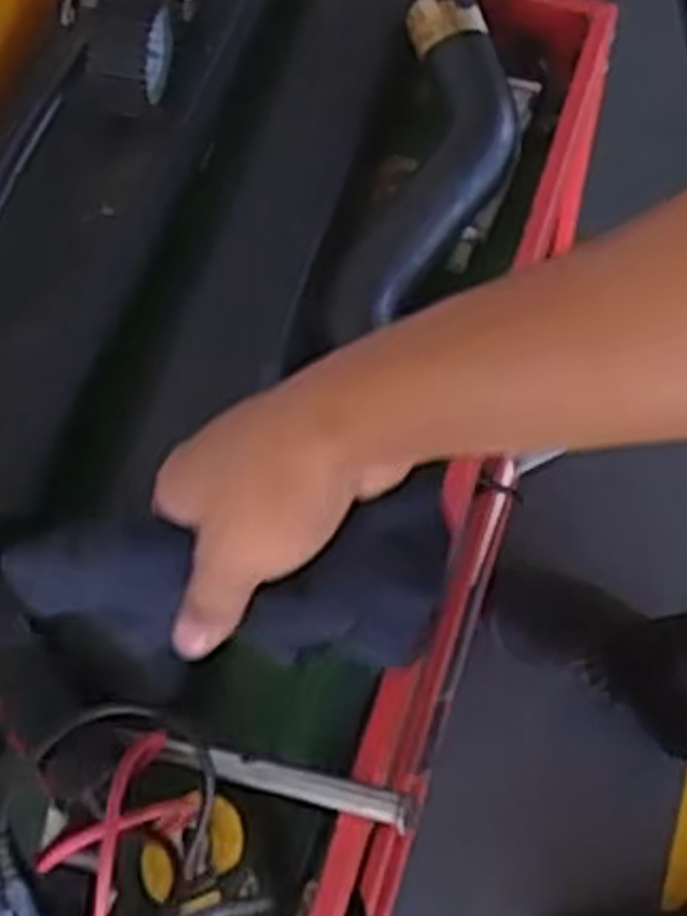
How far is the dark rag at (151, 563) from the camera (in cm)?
52.7
